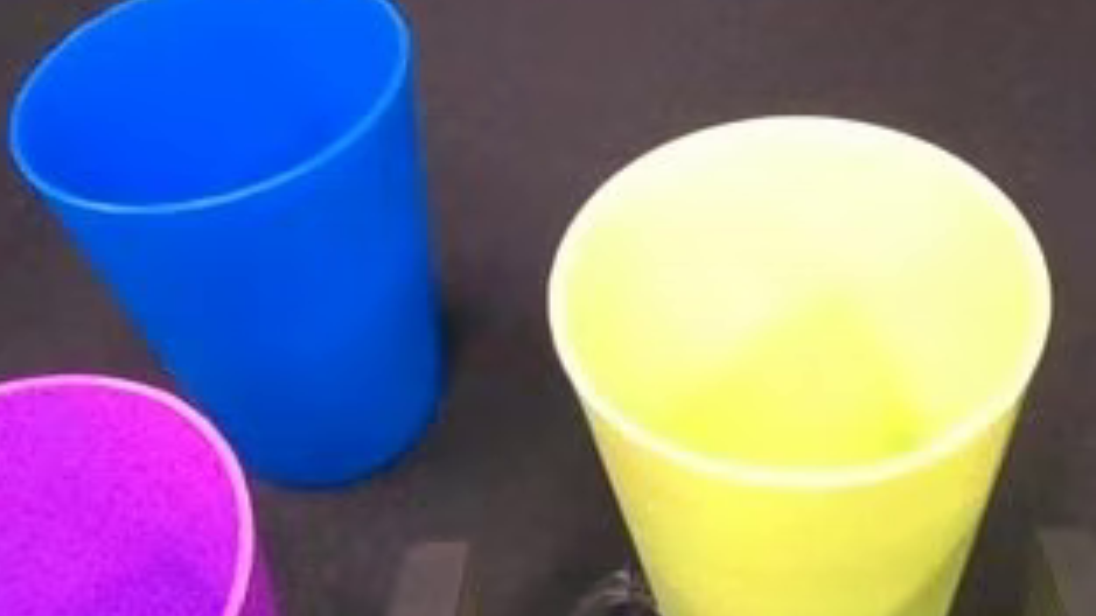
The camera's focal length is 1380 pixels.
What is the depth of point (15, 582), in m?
0.188
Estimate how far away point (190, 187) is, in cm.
25.8
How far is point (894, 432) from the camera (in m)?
0.220
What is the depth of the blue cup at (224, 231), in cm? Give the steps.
Real size ≈ 5.5 cm
Edge pixels: (80, 245), (425, 212)
Size in pixels = sqrt((425 - 80)^2 + (245 - 212)^2) = 347 px
Distance = focal length * real size / size in pixels = 1380 * 5.5 / 347 = 21.9 cm
